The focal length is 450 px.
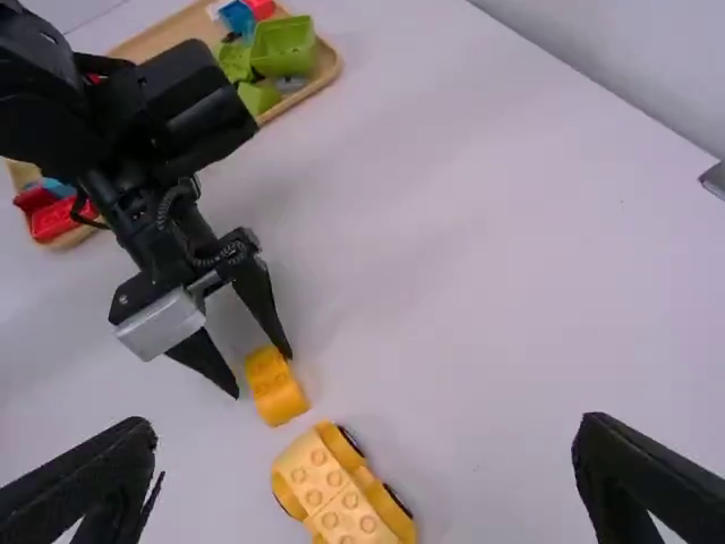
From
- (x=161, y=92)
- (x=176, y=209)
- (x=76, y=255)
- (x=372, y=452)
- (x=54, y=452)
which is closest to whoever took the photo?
(x=161, y=92)

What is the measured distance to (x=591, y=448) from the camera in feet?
0.287

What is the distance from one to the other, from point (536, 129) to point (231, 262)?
12.10 inches

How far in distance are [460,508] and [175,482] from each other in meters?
0.205

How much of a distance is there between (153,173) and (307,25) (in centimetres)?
29.6

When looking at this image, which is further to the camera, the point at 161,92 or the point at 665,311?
the point at 665,311

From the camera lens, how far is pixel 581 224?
0.362 m

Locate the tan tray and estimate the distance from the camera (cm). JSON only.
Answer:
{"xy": [326, 76], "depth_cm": 48.2}

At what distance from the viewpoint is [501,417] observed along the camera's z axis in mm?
305

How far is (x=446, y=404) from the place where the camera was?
0.316 metres

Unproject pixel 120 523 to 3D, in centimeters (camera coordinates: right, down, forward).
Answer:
(-4.6, 4.6, 8.3)

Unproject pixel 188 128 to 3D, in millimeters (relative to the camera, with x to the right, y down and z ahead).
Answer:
(-106, -90, 266)

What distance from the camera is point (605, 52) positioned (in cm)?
43.0

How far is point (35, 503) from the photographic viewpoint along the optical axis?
63 mm

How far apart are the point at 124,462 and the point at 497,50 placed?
51.6cm

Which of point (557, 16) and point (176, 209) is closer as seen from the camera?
point (176, 209)

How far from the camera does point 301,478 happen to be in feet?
0.885

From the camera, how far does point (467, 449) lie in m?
0.300
